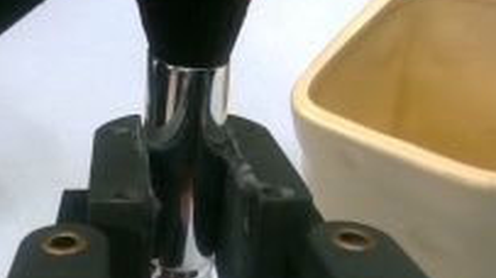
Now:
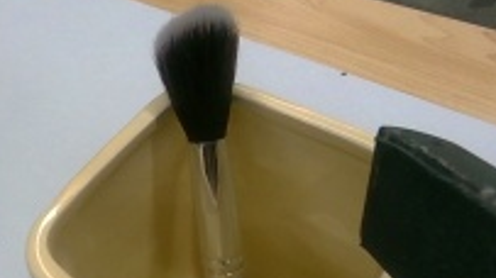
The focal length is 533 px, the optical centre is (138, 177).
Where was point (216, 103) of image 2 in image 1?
moved
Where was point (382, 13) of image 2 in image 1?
out of view
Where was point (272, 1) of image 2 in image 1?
out of view
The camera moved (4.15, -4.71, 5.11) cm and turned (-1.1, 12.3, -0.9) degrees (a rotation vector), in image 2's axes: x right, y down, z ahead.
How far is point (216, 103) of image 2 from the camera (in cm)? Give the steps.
In image 1: it moved, so can't triangulate
Depth ≈ 13.8 cm
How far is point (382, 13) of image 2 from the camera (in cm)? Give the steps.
In image 1: out of view, so can't triangulate
Depth ≈ 36.6 cm
